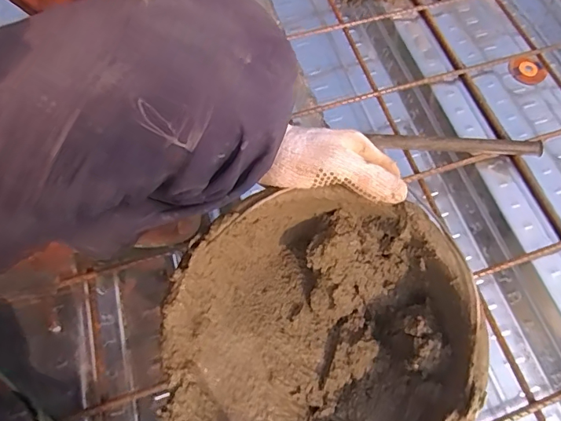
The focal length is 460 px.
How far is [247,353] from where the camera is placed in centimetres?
41.2

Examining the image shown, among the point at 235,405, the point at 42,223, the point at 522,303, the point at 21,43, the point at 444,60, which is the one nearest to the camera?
the point at 21,43

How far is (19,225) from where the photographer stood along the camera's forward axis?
0.331 metres

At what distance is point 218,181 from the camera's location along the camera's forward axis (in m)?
0.285

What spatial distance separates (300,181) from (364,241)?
3.86 inches

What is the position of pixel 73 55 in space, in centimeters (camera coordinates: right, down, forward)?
(-11.0, -8.4, 25.0)

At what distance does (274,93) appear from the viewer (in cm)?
25.5

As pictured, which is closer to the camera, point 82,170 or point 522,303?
point 82,170

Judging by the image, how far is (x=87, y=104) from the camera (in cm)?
25.3

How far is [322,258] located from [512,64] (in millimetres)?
567

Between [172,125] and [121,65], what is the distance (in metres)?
0.039

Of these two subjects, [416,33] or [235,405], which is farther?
[416,33]

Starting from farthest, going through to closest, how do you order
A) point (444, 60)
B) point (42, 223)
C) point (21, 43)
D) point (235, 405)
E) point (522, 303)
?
1. point (444, 60)
2. point (522, 303)
3. point (235, 405)
4. point (42, 223)
5. point (21, 43)

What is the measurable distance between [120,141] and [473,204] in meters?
0.513

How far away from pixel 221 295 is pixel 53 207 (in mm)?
163

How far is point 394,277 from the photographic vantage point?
17.48 inches

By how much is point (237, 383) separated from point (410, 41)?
1.968ft

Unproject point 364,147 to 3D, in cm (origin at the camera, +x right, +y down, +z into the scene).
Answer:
(7.8, -5.8, 40.8)

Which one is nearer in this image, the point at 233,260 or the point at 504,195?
the point at 233,260

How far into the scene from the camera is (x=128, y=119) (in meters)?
0.247

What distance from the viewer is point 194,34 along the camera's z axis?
0.751 ft

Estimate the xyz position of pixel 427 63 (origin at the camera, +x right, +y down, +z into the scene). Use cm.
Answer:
(24.2, -24.1, 70.8)

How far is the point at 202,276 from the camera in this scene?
402 mm
